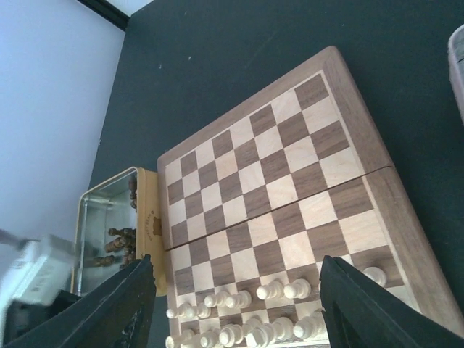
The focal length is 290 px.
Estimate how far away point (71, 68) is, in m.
0.671
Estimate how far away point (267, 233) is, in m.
0.286
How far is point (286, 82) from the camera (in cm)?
31.4
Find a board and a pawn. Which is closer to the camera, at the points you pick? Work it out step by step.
Board: pixel (297, 156), depth ≈ 28.4 cm
Pawn: pixel (299, 289), depth ≈ 23.6 cm
Compare the depths: 23.6 < 28.4
Closer: pawn
